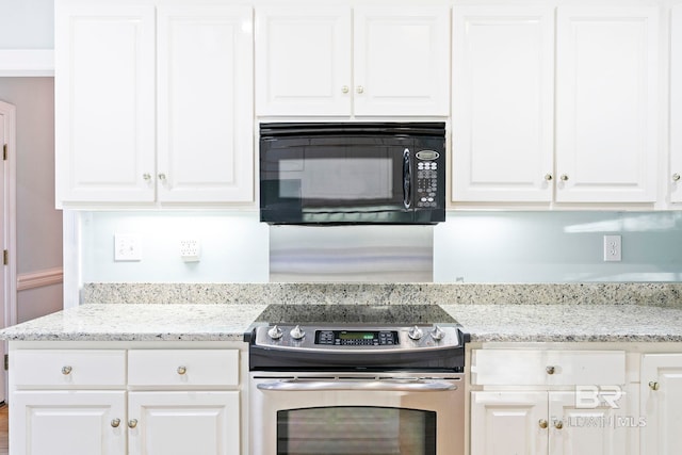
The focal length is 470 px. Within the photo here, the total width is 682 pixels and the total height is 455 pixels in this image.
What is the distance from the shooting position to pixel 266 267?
2.24 meters

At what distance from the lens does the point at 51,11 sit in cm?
229

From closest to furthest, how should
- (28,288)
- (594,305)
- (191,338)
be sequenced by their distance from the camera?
(191,338), (594,305), (28,288)

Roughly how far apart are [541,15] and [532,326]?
48.9 inches

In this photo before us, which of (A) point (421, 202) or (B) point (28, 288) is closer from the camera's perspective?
(A) point (421, 202)

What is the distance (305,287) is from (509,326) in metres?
0.92

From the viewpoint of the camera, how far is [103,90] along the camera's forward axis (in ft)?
6.32

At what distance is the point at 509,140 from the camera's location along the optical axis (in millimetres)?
1916

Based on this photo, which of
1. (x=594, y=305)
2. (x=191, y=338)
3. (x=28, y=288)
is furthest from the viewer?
(x=28, y=288)

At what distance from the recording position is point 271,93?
1922 mm

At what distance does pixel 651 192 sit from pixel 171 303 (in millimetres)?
2126

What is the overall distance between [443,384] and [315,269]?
32.0 inches

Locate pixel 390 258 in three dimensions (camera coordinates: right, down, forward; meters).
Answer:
(0.23, 0.14, 2.20)

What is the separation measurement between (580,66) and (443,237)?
35.5 inches

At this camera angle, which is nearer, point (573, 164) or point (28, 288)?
point (573, 164)

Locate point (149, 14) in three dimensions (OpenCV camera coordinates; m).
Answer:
(-0.78, -0.86, 1.92)

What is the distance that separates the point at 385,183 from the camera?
188 centimetres

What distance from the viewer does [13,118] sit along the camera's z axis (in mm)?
3195

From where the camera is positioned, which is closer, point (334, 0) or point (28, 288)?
point (334, 0)

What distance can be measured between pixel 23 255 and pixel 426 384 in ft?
10.0

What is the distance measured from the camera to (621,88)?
1.92m

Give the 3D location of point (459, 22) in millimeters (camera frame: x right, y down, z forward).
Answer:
(481, -829, 1922)

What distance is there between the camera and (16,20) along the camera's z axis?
227cm
